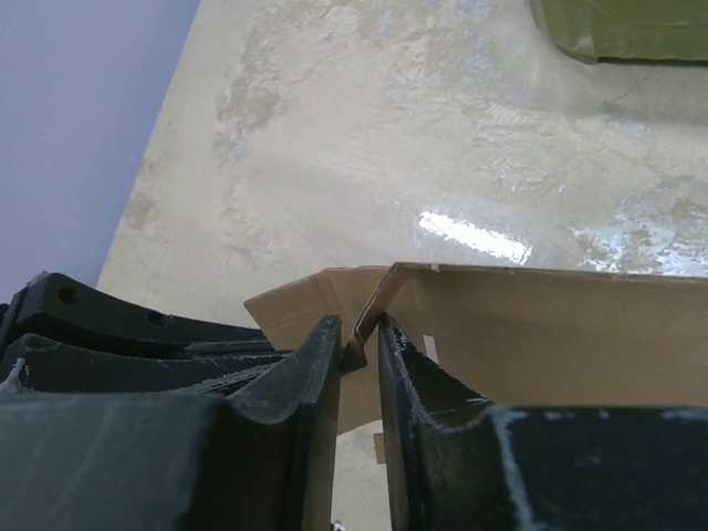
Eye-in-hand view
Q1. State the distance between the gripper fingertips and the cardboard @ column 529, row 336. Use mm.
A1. 62 mm away.

